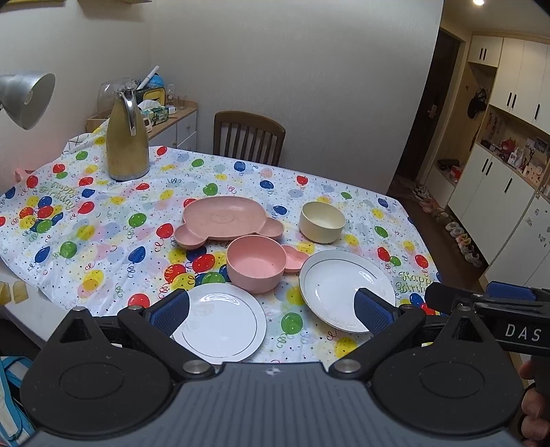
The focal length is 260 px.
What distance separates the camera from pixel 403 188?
2804 millimetres

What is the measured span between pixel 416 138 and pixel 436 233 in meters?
1.329

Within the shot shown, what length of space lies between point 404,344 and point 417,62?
1574 mm

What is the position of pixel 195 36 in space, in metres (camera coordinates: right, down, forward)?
(-0.425, -1.074, 1.090)

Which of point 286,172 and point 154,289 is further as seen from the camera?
point 286,172

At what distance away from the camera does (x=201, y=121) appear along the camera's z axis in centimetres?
141.4

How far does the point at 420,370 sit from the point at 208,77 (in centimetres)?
154.7

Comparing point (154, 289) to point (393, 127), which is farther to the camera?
point (393, 127)

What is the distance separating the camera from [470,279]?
1708mm

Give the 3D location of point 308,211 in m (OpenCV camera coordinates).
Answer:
(0.091, -0.043, 0.628)

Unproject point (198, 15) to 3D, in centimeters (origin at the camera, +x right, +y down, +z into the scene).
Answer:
(-40.4, -117.9, 100.8)

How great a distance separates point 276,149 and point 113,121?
89.4 centimetres

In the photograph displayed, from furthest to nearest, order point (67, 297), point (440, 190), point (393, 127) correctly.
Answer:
point (440, 190) → point (393, 127) → point (67, 297)

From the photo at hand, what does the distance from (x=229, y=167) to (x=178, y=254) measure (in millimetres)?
408

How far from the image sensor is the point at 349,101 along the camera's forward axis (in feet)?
4.145

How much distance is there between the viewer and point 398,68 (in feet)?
3.574

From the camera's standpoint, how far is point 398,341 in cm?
7.0

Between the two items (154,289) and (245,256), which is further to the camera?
(245,256)

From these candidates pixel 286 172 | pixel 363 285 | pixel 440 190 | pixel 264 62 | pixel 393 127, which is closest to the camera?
pixel 363 285

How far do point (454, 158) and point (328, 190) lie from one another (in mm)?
2895

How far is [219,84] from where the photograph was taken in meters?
1.274

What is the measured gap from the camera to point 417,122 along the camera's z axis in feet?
8.535

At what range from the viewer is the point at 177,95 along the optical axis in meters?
1.310
